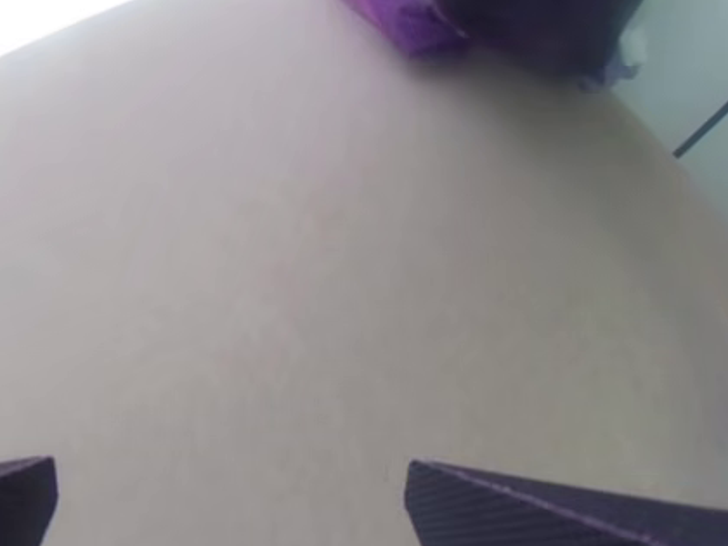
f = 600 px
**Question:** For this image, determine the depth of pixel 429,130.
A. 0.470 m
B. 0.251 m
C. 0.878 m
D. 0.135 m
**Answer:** A. 0.470 m

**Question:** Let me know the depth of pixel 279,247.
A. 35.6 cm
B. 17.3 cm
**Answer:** A. 35.6 cm

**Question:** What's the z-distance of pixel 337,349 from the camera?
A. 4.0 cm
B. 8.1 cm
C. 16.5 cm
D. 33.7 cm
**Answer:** D. 33.7 cm

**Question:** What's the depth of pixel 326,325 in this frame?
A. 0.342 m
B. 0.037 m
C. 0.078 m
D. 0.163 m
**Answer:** A. 0.342 m

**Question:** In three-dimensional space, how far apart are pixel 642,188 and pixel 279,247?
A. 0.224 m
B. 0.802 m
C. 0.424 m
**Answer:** C. 0.424 m

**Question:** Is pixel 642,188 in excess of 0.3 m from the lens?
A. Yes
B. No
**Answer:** A. Yes

